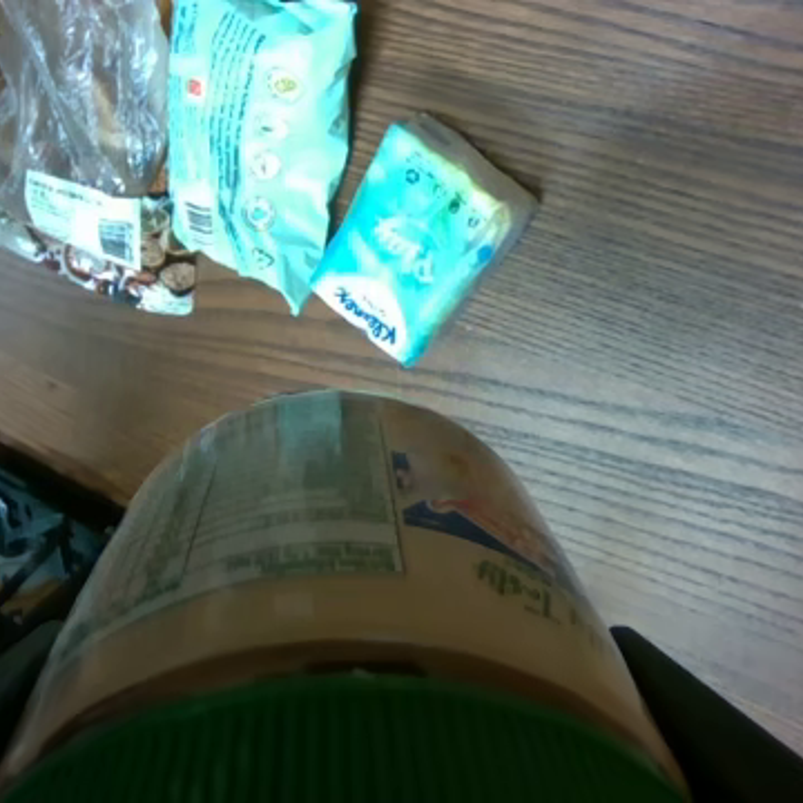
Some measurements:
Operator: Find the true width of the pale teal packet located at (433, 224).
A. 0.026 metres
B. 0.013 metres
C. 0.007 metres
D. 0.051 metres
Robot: D
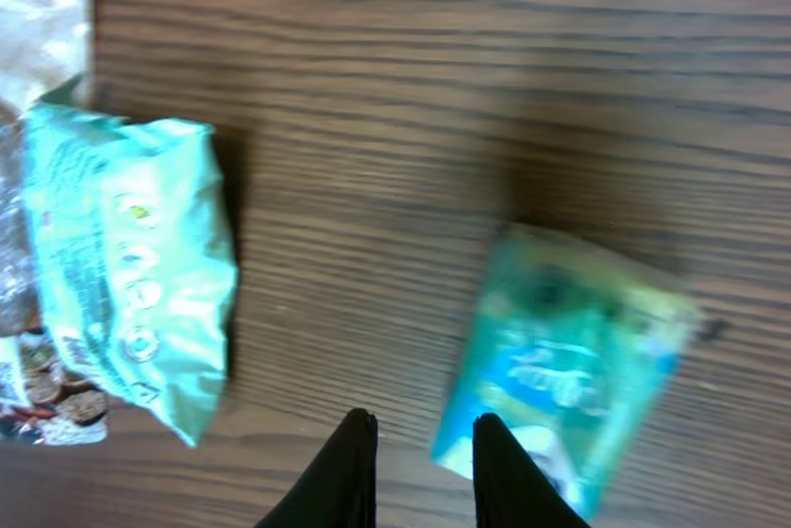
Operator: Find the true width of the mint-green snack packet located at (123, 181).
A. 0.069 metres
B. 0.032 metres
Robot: A
